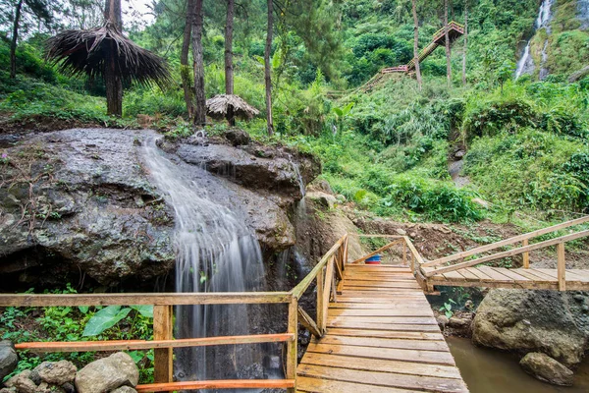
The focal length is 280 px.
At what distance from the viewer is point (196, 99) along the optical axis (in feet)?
23.7

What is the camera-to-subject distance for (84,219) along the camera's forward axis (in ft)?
11.4

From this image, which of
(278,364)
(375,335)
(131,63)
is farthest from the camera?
(131,63)

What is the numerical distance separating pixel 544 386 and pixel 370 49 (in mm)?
29238

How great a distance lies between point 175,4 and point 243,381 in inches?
547

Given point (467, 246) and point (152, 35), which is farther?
point (152, 35)

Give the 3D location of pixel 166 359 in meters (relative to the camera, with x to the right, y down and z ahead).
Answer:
(-1.00, 1.26, 2.14)

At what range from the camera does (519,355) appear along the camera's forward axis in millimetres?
5730

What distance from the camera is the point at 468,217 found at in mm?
9586

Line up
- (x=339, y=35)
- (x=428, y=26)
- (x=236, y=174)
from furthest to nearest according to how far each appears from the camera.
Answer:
(x=428, y=26) → (x=339, y=35) → (x=236, y=174)

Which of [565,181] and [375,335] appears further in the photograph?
[565,181]

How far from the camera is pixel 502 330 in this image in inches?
234

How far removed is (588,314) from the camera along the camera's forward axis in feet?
19.2

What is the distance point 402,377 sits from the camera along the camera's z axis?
255cm

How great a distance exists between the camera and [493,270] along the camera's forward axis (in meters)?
5.52

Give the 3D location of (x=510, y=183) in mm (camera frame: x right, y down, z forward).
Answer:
(8208, -503, 10438)

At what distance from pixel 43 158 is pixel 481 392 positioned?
322 inches

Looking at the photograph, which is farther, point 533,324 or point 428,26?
point 428,26

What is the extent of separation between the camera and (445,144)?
14.2m

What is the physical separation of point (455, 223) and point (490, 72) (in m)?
11.3

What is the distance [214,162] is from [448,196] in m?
8.48

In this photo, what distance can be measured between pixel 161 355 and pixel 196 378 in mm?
1882

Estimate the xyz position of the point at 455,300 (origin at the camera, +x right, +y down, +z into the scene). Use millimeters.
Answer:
(4619, 2981, 7922)
